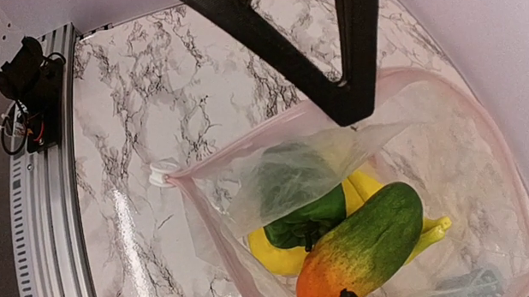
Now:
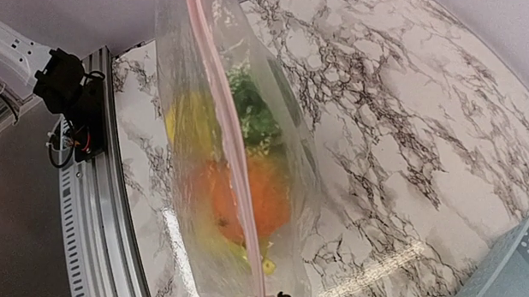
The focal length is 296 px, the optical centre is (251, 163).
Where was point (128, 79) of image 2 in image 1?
[90, 65]
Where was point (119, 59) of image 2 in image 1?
[83, 40]
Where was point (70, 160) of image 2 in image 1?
[22, 149]
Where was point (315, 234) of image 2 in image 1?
hidden
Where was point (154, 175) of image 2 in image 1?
[107, 179]
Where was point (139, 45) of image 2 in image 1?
[105, 27]
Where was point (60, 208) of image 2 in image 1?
[9, 200]
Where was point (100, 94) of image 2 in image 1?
[59, 78]
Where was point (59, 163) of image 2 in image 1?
[11, 149]
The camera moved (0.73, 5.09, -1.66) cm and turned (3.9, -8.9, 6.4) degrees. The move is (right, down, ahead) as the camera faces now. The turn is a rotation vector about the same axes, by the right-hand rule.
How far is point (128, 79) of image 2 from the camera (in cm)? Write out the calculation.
Match in image 1: (90, 65)
Lens distortion: too large to triangulate
Estimated depth ~ 53.9 cm
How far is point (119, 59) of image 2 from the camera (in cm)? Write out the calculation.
Match in image 1: (83, 40)
Lens distortion: too large to triangulate
Estimated depth ~ 58.0 cm
